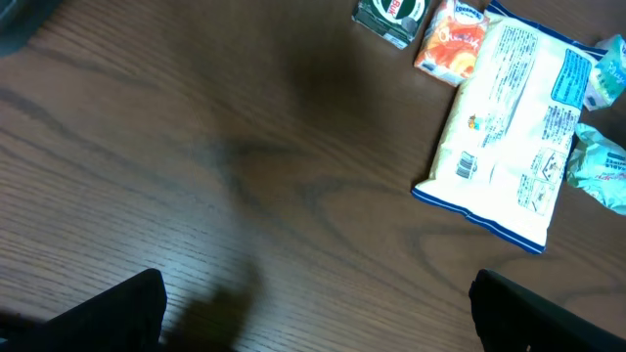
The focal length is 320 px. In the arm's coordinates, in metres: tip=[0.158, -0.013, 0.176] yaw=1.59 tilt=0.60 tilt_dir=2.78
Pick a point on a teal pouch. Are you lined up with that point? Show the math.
Teal pouch: at (597, 170)
Where the gripper would land if it went straight down: (260, 233)
Offset right in the picture ≈ 0.343 m
Offset up in the picture ≈ 0.063 m
Picture right, in the arm's axes = (cos(yaw), sin(yaw)) = (cos(1.59), sin(1.59)) = (-0.019, 1.000)
Picture up, in the arm's axes = (-sin(yaw), cos(yaw)) = (-1.000, -0.019)
Move = offset right · picture right + offset up · picture up = 0.343 · (-0.019, 1.000) + 0.063 · (-1.000, -0.019) = (-0.070, 0.342) m
Target = tip + move = (0.158, -0.013) + (-0.070, 0.342) = (0.088, 0.329) m
Distance to move = √((-0.070)² + 0.342²) = 0.349 m
Lined up (within 0.02 m)? 0.349 ≥ 0.02, so no
